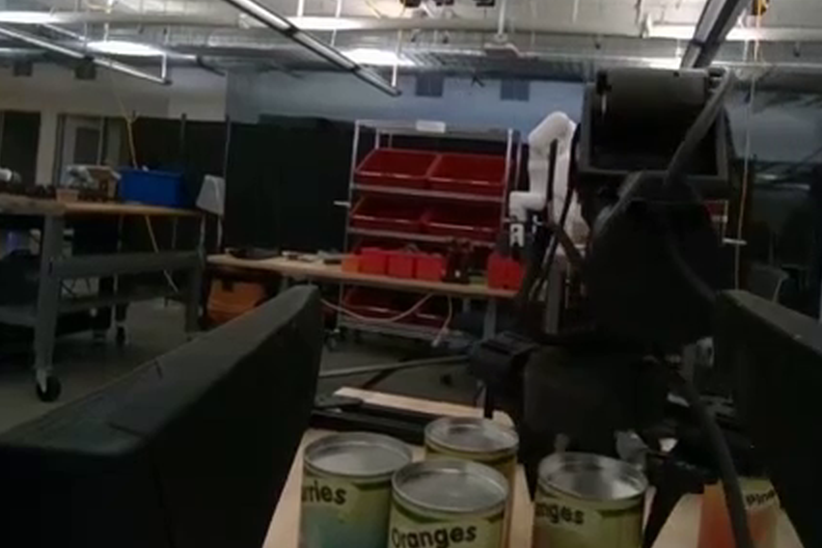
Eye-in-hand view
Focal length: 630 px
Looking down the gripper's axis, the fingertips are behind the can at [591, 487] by 16 centimeters.
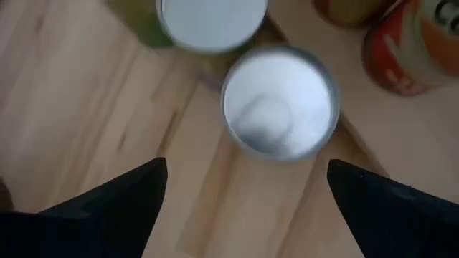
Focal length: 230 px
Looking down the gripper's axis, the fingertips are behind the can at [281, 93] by 3 centimeters.
